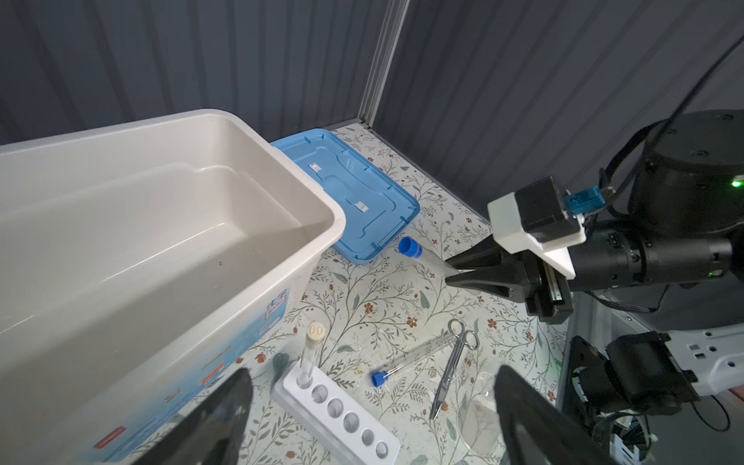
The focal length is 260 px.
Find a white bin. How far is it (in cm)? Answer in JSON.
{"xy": [169, 229], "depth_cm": 36.0}
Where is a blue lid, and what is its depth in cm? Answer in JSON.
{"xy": [381, 209], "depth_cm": 57.0}
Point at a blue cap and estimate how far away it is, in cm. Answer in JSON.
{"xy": [378, 376], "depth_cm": 34.9}
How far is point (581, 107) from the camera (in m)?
0.527
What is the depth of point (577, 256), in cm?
21.9
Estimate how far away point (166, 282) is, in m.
0.347
